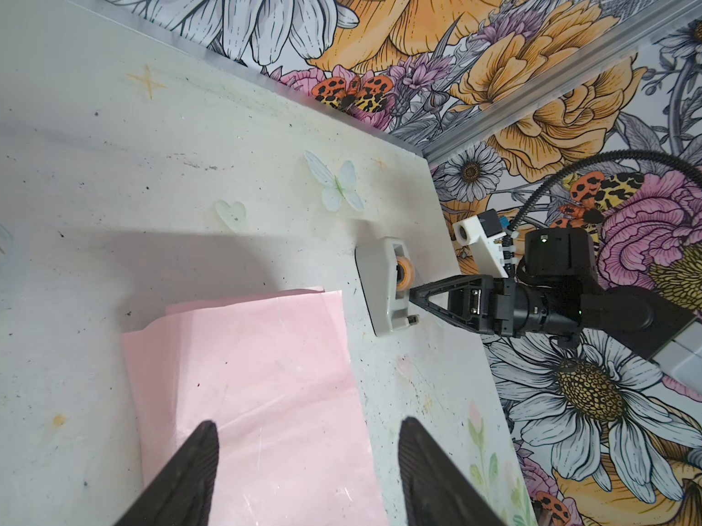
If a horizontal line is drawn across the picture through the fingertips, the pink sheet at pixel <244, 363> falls above it.
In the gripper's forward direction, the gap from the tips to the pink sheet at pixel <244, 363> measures 8.0 cm.
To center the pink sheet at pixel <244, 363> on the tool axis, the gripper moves 3.8 cm left and 4.6 cm down.
